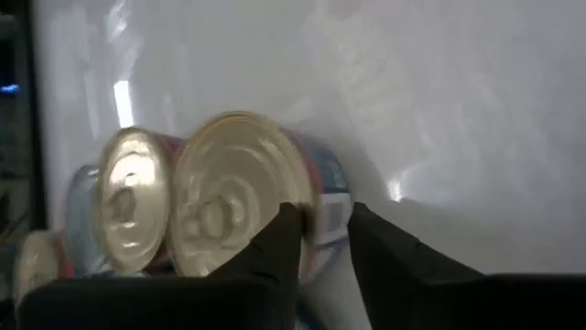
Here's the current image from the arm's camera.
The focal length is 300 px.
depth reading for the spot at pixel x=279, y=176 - 116 millimetres
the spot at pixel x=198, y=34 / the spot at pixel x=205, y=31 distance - 8 millimetres
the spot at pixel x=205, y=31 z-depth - 215 millimetres
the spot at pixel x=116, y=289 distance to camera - 35 millimetres
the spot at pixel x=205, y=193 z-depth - 139 millimetres
